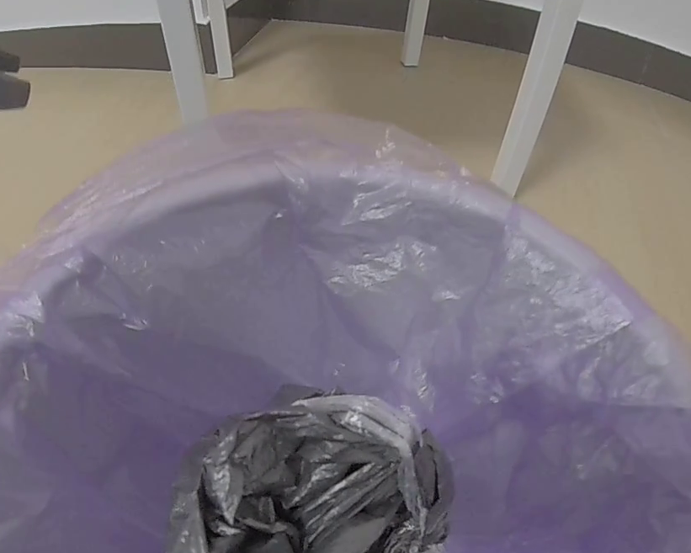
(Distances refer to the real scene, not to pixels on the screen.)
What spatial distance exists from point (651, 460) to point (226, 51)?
75.1 centimetres

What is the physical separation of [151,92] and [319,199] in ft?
2.174

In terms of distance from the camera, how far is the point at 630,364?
12.1 cm

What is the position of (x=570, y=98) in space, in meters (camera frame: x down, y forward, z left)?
(-0.316, 0.717, -0.407)

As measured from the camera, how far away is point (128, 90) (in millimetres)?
672

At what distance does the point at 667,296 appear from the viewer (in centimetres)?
45.0

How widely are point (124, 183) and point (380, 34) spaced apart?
840mm

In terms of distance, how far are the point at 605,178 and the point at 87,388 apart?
666mm

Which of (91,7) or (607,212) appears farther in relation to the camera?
(91,7)

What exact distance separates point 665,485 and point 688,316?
0.452 metres

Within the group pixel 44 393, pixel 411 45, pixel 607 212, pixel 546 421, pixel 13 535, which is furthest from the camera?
pixel 411 45

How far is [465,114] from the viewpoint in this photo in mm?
650

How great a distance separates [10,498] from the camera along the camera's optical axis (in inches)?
3.81

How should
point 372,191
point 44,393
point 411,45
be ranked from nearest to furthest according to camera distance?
point 44,393, point 372,191, point 411,45

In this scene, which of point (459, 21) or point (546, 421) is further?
point (459, 21)

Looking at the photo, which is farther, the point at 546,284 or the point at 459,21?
the point at 459,21

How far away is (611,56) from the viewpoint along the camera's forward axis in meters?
0.773

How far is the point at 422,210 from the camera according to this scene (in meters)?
0.165

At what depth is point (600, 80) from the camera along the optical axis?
0.781 meters

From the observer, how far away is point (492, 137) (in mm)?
612

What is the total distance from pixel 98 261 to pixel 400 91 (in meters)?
0.647

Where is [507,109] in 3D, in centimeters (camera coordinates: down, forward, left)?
(-26.8, 67.1, -26.5)

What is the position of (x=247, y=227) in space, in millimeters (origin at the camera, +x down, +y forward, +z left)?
(-18, 158, 36)
